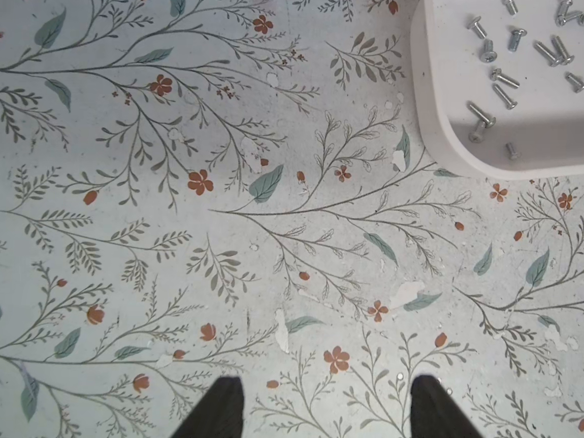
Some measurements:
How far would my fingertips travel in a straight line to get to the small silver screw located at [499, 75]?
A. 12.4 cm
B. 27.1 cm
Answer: B
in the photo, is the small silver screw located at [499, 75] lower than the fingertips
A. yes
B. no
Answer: B
